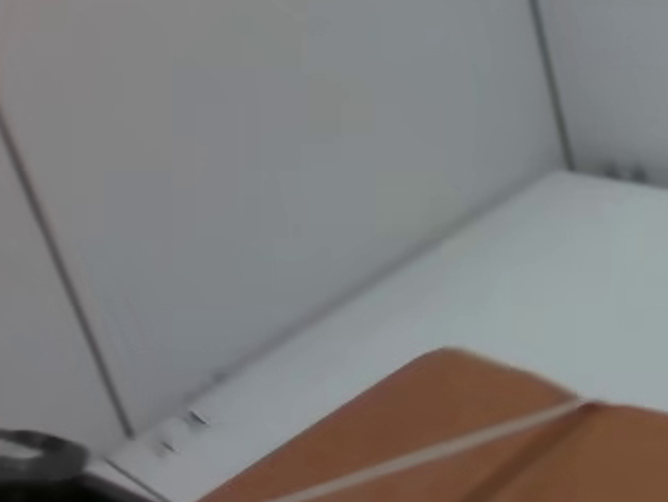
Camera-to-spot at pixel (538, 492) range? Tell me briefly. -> 25.8 inches from the camera.
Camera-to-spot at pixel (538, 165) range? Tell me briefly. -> 41.6 inches from the camera.
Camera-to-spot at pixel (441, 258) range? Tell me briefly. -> 38.4 inches from the camera.
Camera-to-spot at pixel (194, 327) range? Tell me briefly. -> 35.3 inches from the camera.
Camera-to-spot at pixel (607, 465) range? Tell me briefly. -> 25.9 inches from the camera.
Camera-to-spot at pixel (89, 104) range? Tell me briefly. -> 32.2 inches from the camera.
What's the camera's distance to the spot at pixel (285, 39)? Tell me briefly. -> Roughly 35.0 inches from the viewpoint.
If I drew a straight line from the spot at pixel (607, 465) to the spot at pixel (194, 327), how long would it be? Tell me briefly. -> Roughly 13.4 inches in a straight line.
